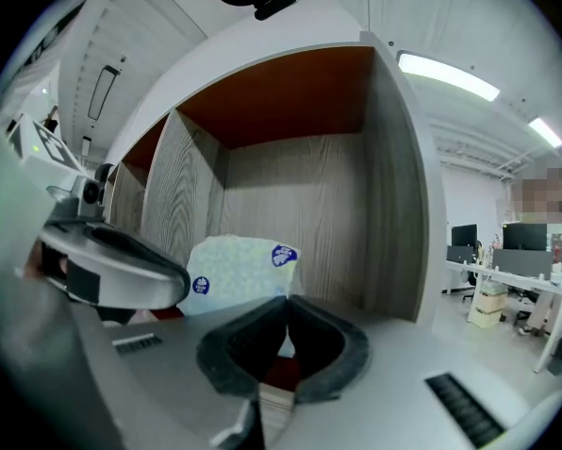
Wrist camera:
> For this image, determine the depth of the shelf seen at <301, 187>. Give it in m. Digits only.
0.202
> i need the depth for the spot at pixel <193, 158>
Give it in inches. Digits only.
7.2
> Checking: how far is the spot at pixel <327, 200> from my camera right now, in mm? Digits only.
188
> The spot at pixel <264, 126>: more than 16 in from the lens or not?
No
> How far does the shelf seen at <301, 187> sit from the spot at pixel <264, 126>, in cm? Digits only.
11.0
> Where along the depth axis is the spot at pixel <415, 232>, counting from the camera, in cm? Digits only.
5.9
